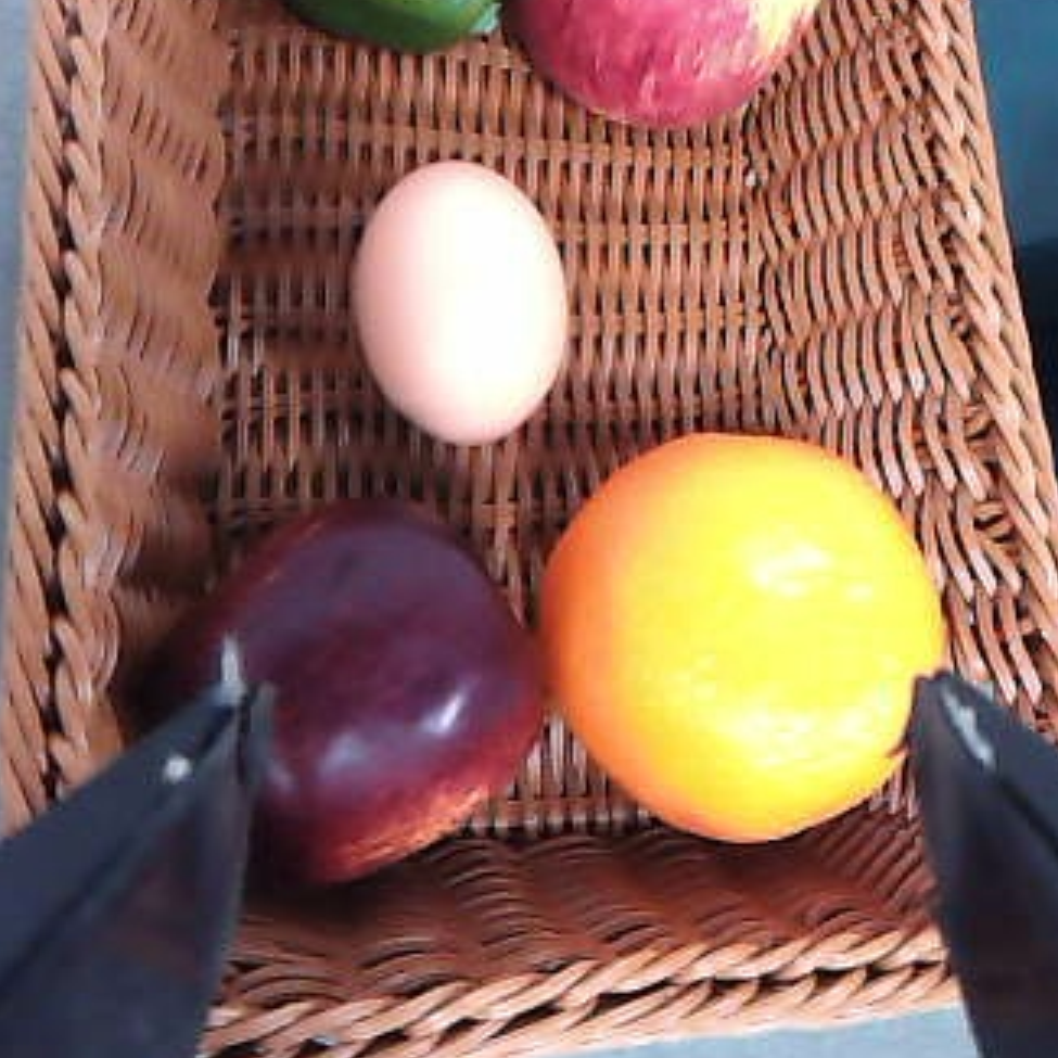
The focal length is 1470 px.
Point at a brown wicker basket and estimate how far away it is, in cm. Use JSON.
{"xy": [789, 268], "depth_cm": 35.5}
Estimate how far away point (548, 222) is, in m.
0.349
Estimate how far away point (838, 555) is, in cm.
27.2
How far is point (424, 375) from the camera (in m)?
0.293
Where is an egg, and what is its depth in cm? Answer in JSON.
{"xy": [454, 278], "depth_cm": 29.4}
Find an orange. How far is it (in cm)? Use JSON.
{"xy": [737, 603], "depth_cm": 26.5}
